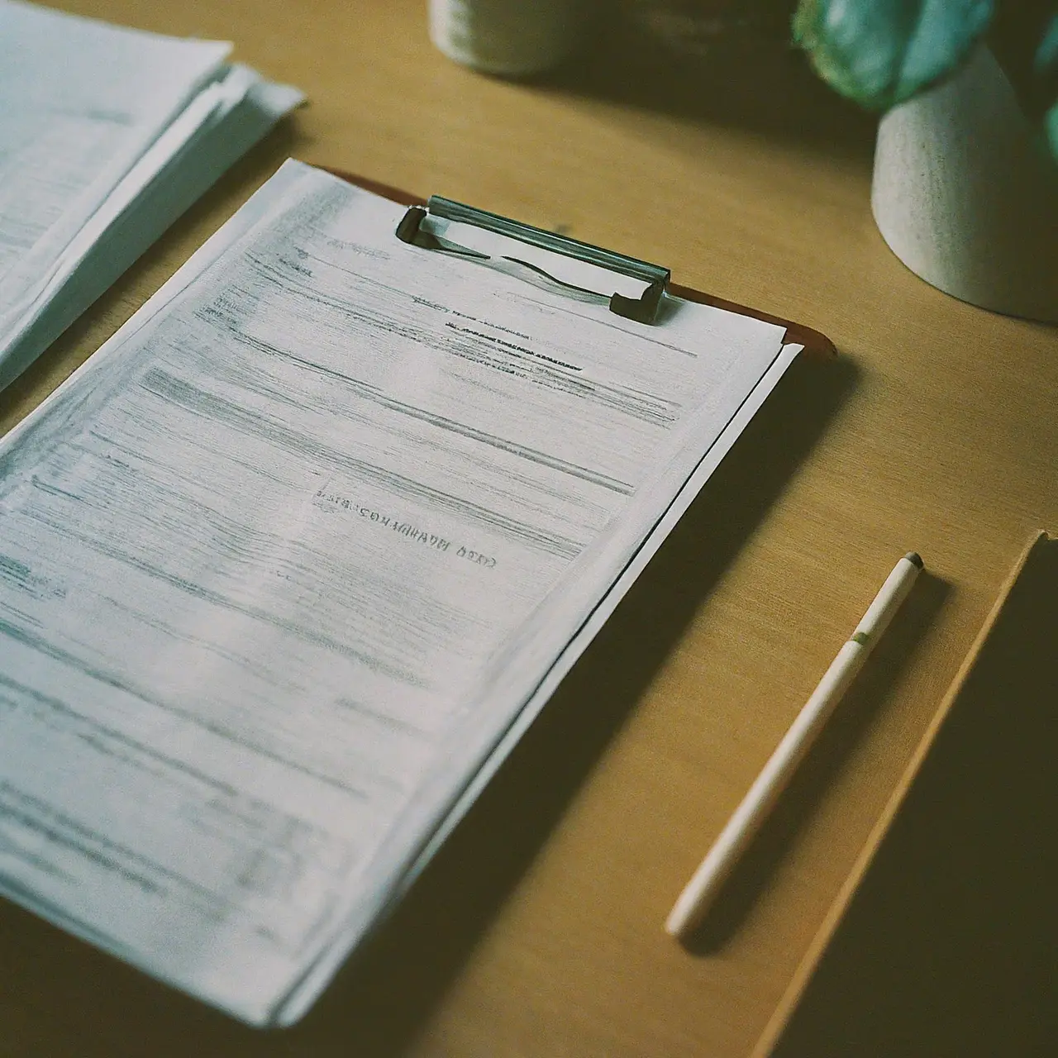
Q: How wide is the white pencil @ (792, 751), for grasping purposes?
A: Maybe 0.8 cm.
Q: Which object is physically larger, the metal clip on clipboard @ (540, 241) or the white pencil @ (792, 751)?
A: Looks like the white pencil.
Q: Report the depth value at the clipboard @ (612, 593).
A: 51.5 cm.
Q: what depth is the white pencil @ (792, 751) at
A: Maybe 48.9 cm.
